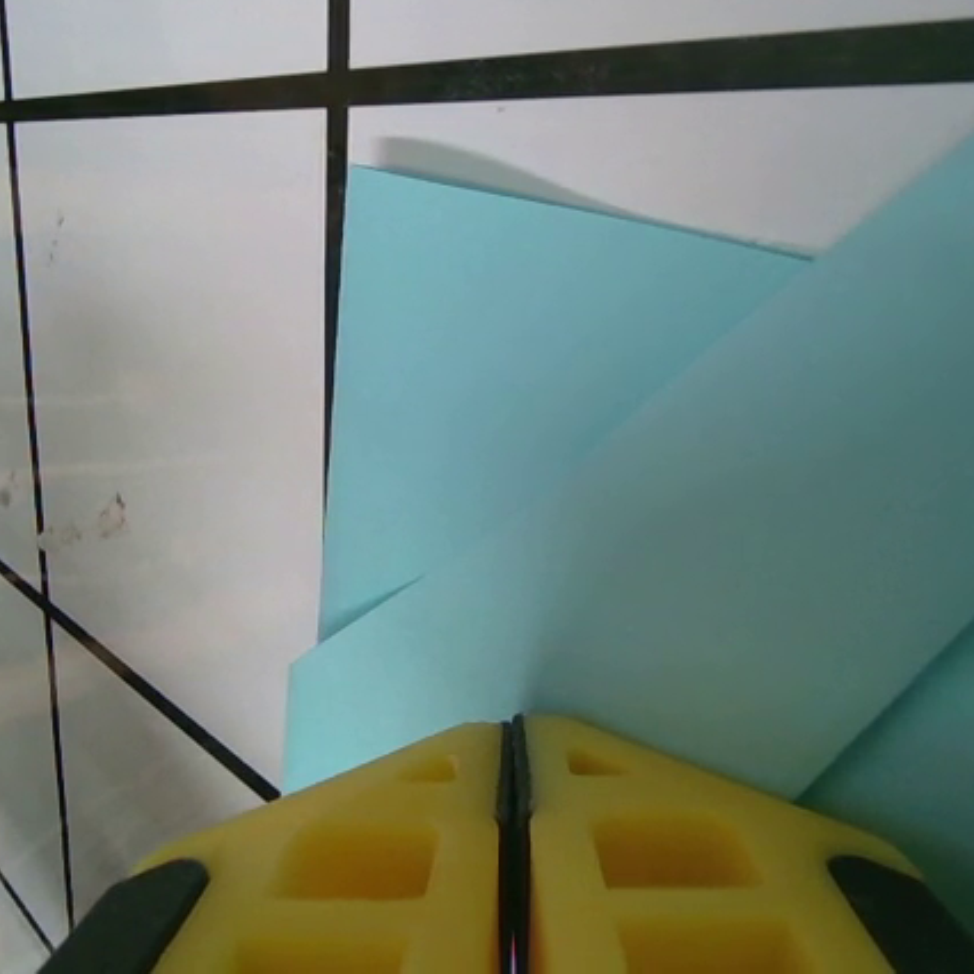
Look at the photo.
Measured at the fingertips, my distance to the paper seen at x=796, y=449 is 4.6 centimeters.
